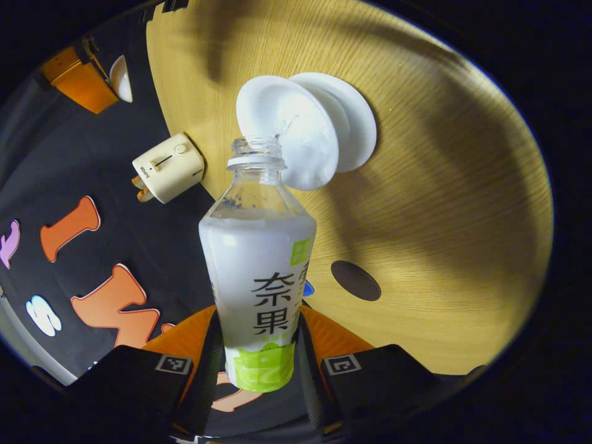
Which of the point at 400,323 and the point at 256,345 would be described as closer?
the point at 256,345

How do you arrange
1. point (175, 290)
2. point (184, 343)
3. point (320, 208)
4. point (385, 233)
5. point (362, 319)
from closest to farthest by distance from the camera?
point (184, 343) < point (385, 233) < point (320, 208) < point (362, 319) < point (175, 290)

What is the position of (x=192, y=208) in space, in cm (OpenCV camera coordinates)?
(-31.3, -4.8, 53.8)

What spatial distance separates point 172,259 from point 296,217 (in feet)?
1.772

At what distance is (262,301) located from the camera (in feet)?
0.275

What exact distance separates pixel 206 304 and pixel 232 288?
51.1 centimetres

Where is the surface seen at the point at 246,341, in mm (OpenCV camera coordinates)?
(-25, 79, 92)

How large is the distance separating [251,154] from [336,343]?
0.380 ft

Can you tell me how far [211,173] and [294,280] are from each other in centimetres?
48.6

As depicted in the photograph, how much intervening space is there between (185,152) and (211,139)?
0.124m

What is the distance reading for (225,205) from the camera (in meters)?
0.085

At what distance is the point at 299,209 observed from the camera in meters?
0.092

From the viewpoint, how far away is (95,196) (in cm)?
40.5

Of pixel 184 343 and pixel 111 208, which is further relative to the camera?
pixel 111 208

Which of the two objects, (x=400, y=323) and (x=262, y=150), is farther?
(x=400, y=323)

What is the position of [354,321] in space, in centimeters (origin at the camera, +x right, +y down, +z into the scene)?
(15.2, 26.2, 40.1)

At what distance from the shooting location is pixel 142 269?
1.391 ft

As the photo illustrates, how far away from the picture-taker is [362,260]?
237 mm

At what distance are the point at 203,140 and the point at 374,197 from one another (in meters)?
0.396

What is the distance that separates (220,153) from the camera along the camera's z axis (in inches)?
14.06

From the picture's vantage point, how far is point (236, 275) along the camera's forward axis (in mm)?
79

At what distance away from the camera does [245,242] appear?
0.075 m

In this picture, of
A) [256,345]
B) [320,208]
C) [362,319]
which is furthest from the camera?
[362,319]
